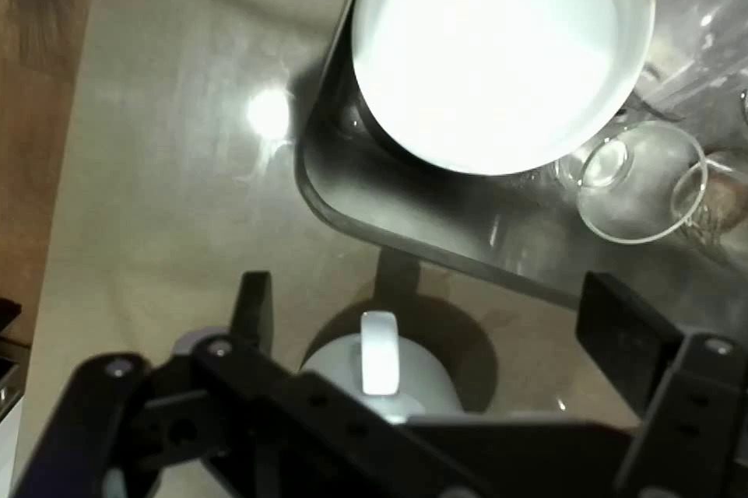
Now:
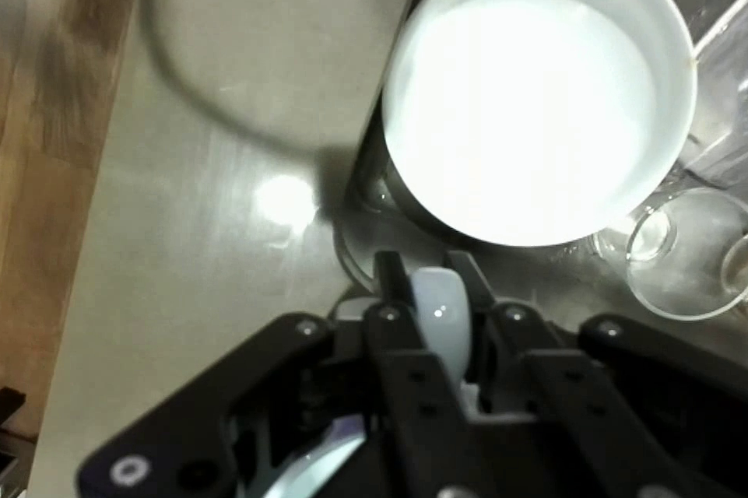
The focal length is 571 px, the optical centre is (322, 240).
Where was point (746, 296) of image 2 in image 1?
[687, 221]
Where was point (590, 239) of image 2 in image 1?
[552, 165]
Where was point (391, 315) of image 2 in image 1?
on the gripper
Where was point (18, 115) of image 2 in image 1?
out of view
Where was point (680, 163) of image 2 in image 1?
[637, 95]
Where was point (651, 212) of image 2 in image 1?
[607, 142]
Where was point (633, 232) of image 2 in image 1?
[587, 160]
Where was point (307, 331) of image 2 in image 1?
on the gripper
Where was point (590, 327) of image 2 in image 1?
on the gripper
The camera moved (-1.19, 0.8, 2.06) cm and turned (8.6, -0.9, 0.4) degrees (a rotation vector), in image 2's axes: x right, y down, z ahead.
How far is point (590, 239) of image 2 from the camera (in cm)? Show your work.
Same point in image 1: (552, 165)
Lens distortion: small
Without the rotation = (552, 165) rotated by (-8.6, 0.9, -0.4) degrees = (560, 249)
Shift in x = 560 - 590 = -30 px
Pixels from centre = 560 - 322 = 238 px
Depth = (focal length * move right - pixels from centre * move ahead) / shift = (571 * (-1.19) - 238 * 2.06) / (-30) = (-679.49 - 490.28) / (-30) = -1169.77 / (-30) = 39.0 cm
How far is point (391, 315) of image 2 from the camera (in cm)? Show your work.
Same point in image 1: it moves with the camera, so can't triangulate
Depth by eye ≈ 12.9 cm
